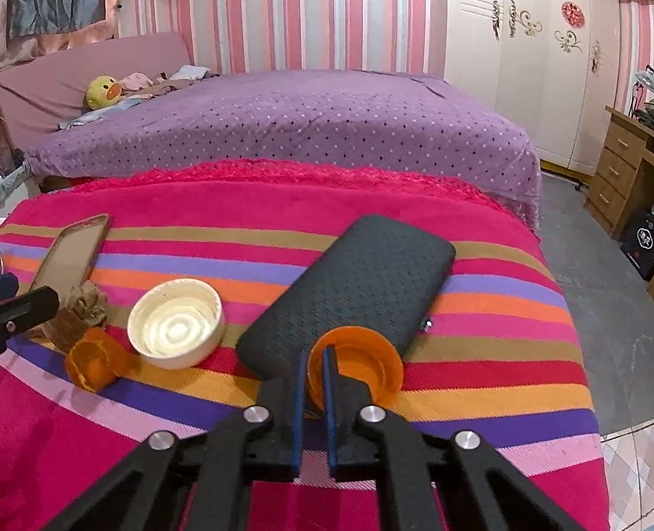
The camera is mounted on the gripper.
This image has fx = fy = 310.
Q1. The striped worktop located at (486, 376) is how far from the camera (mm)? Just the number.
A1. 149

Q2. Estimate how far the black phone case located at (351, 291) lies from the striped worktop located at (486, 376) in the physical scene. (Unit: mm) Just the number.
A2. 95

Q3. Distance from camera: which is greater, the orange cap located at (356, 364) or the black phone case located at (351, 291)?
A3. black phone case

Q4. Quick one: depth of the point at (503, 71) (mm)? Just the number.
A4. 1569

